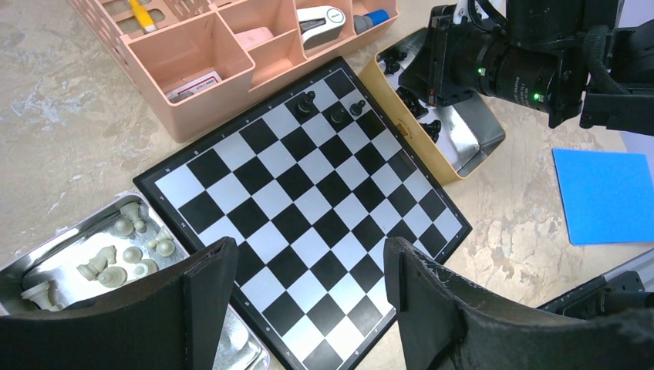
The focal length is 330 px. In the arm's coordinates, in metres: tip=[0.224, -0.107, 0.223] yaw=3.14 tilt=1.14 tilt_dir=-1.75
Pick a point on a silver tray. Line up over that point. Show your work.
Silver tray: pixel (48, 264)
Where the gripper would land: (253, 265)
Gap right in the image ≈ -0.168 m
Gap up in the image ≈ -0.002 m
Image right, in the arm's axes = (cos(yaw), sin(yaw)) = (cos(3.14), sin(3.14)) = (-1.000, 0.002)
Image up, in the arm's axes = (-sin(yaw), cos(yaw)) = (-0.002, -1.000)
Move = gap right * image right + gap up * image up = -0.168 * (-1.000, 0.002) + (-0.002) * (-0.002, -1.000) = (0.168, 0.002) m
Goal = tip + move = (0.224, -0.107) + (0.168, 0.002) = (0.392, -0.105) m
Length of the move = sqrt(0.168^2 + 0.002^2) = 0.168 m
Lined up already (within 0.02 m)? 0.168 >= 0.02, so no
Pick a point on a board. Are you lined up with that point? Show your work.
Board: pixel (305, 185)
Where the gripper would land: (253, 265)
Gap right in the image ≈ 0.051 m
Gap up in the image ≈ 0.086 m
Image right, in the arm's axes = (cos(yaw), sin(yaw)) = (cos(3.14), sin(3.14)) = (-1.000, 0.002)
Image up, in the arm's axes = (-sin(yaw), cos(yaw)) = (-0.002, -1.000)
Move = gap right * image right + gap up * image up = 0.051 * (-1.000, 0.002) + 0.086 * (-0.002, -1.000) = (-0.051, -0.086) m
Goal = tip + move = (0.224, -0.107) + (-0.051, -0.086) = (0.173, -0.193) m
Length of the move = sqrt((-0.051)^2 + (-0.086)^2) = 0.100 m
Lined up (within 0.02 m)? 0.100 >= 0.02, so no
